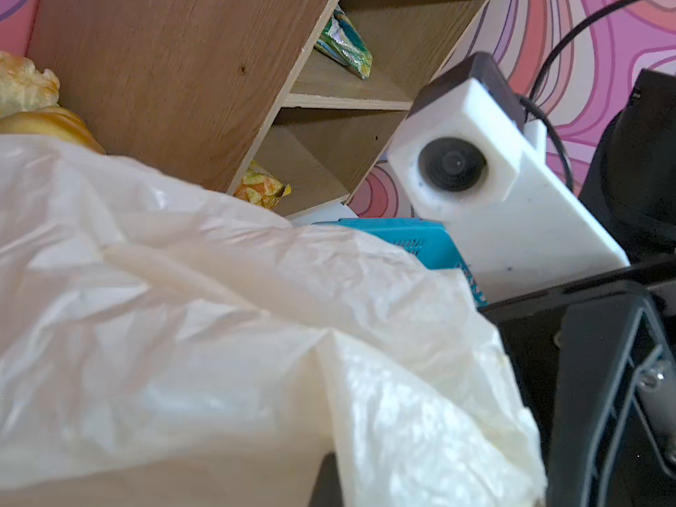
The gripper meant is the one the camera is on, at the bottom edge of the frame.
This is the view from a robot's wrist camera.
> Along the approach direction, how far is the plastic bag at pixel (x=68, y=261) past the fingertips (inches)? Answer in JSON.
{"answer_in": 1.0}
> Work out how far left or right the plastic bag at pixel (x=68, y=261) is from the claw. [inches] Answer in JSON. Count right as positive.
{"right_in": -2.4}
